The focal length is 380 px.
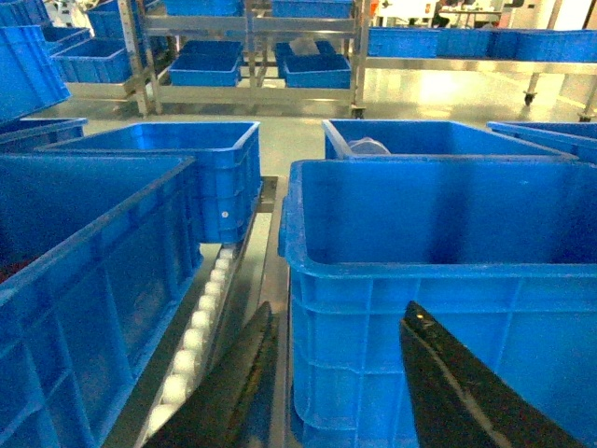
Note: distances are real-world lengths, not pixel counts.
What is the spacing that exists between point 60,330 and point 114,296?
8.2cm

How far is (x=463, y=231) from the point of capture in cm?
57.7

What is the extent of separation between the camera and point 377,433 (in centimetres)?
28.3

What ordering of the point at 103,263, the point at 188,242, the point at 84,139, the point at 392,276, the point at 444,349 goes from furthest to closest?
1. the point at 84,139
2. the point at 188,242
3. the point at 103,263
4. the point at 392,276
5. the point at 444,349

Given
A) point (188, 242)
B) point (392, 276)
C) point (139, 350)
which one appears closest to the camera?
point (392, 276)

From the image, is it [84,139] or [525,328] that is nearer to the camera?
[525,328]

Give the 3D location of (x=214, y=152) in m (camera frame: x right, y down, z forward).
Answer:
(-0.143, -0.124, 0.584)

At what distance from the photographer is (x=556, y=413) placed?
0.283m

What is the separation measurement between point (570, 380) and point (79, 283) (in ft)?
1.188

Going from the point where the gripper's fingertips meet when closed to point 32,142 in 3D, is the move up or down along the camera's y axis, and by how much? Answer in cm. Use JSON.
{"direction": "up", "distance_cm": 20.7}

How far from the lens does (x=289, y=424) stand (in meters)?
0.309

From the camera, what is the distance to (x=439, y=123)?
3.198ft

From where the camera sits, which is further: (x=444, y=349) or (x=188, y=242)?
(x=188, y=242)

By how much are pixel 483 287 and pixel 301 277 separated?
11.3 cm

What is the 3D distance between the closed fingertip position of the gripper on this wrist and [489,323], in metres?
0.186

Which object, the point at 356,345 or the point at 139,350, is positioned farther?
the point at 139,350

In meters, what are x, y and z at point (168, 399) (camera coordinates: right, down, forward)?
(-0.132, 0.160, 0.359)

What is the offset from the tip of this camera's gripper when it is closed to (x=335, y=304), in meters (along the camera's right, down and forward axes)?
(0.010, 0.023, 0.137)

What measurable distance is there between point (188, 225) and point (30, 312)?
0.317 metres

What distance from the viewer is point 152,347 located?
1.304ft

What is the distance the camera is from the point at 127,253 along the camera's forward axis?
0.349 meters

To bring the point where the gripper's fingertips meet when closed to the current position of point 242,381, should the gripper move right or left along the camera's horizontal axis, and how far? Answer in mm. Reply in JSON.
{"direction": "left", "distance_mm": 21}

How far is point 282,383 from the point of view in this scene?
33.7 centimetres

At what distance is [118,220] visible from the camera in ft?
1.071

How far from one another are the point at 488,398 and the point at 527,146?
72.4cm

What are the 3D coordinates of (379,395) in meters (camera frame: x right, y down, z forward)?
(0.052, 0.117, 0.268)

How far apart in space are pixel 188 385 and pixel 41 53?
87.5 centimetres
